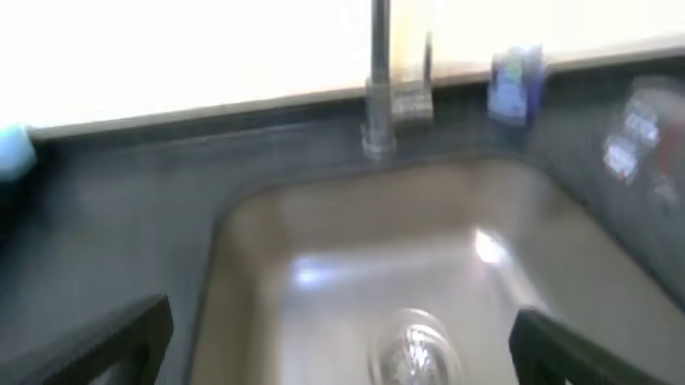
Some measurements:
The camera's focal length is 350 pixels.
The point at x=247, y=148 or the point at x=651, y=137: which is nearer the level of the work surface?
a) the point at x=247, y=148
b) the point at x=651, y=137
a
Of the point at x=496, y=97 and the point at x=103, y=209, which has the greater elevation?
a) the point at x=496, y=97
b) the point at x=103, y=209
a
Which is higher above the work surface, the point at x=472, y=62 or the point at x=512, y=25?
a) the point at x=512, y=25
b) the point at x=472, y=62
a
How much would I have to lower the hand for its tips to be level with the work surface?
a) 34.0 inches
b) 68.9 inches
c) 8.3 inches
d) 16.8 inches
c
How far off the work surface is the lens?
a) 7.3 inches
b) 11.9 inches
b
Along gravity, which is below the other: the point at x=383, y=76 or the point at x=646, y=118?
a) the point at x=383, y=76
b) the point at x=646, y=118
b
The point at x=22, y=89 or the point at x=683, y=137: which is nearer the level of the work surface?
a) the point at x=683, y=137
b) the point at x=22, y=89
a
